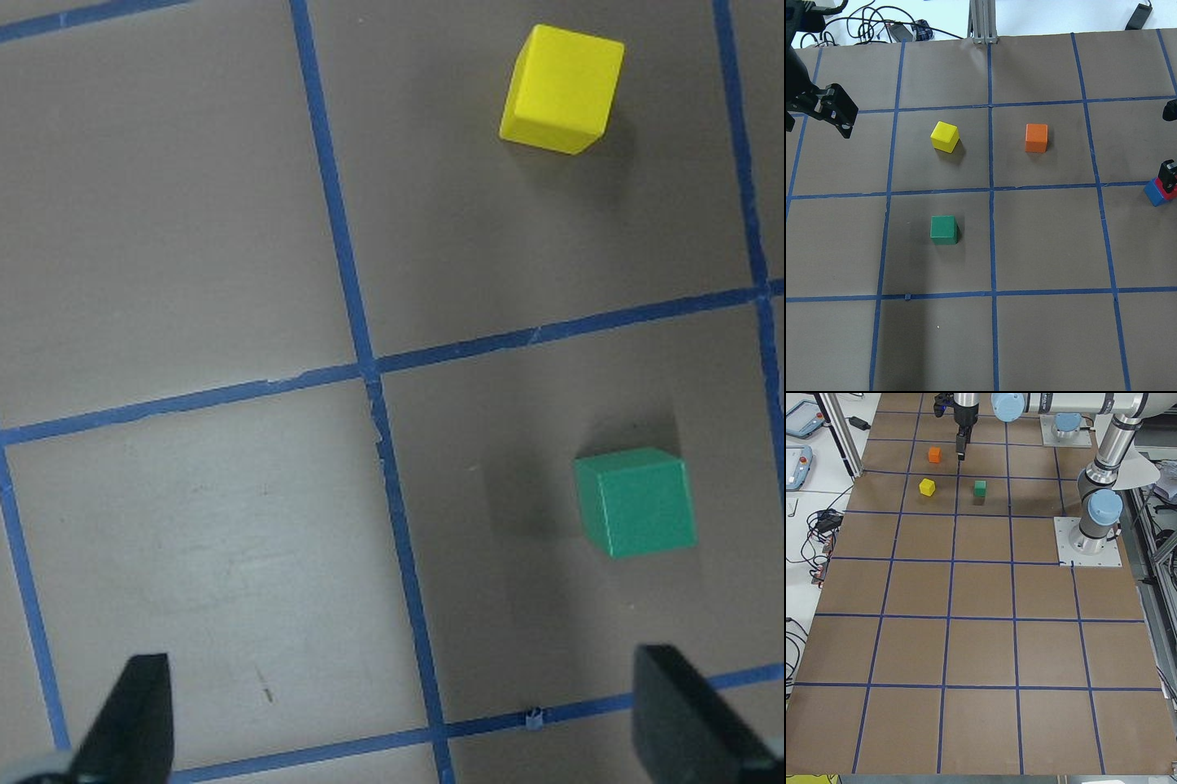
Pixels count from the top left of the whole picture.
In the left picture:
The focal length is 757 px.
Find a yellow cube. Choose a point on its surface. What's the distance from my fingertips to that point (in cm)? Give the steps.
Where the fingertips would meet: at (396, 666), depth ≈ 16.0 cm
Yellow cube: at (561, 91), depth ≈ 39.9 cm
Ahead = object depth − fingertip depth = 39.9 − 16.0 = 23.9 cm
Right of the fingertips ≈ 10.5 cm
Down from the fingertips ≈ -21.7 cm
Distance = √(ahead² + right² + down²) = √(23.9² + 10.5² + (-21.7)²) = 33.9 cm
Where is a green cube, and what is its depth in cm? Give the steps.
Position in the image: (634, 502)
Opposite edges: (581, 509), (689, 494)
Span in pixels = √((689 − 581)² + (509 − 494)²) = 109 px
Physical span ≈ 6.2 cm
Distance from the camera = focal length × physical span ÷ span in pixels = 757 × 6.2 ÷ 109 = 43.1 cm
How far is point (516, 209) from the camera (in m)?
0.456
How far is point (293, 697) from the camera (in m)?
0.486
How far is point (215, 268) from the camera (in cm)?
46.2
